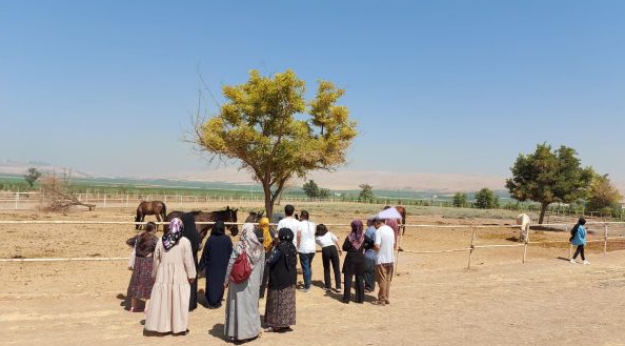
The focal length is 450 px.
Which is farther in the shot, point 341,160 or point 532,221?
point 532,221

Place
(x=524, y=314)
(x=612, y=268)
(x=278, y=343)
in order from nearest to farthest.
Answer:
(x=278, y=343) < (x=524, y=314) < (x=612, y=268)

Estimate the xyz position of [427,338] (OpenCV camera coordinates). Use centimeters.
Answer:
(169, 243, 664)

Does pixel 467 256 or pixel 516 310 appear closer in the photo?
pixel 516 310

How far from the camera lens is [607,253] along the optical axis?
1697 cm

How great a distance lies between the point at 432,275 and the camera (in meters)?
11.9

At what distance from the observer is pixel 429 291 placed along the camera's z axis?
990 cm

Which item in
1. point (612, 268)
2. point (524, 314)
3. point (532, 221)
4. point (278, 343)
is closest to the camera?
point (278, 343)

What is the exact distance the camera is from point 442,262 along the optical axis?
14493mm

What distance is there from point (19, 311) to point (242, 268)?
159 inches

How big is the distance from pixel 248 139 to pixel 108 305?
7196 mm

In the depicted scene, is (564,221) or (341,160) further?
(564,221)

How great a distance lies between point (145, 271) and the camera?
291 inches

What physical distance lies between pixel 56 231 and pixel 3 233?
1.90m

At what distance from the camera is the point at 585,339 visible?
22.2ft

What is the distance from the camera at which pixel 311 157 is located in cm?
1446

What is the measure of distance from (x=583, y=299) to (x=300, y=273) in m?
6.34

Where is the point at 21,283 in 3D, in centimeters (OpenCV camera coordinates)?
(-598, 227, 942)

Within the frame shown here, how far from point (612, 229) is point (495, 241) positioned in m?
18.9

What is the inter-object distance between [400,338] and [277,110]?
366 inches

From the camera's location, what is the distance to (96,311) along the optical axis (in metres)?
7.45

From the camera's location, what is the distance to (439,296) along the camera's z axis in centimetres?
952

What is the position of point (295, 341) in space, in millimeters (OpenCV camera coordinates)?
(-241, 2336, 6292)
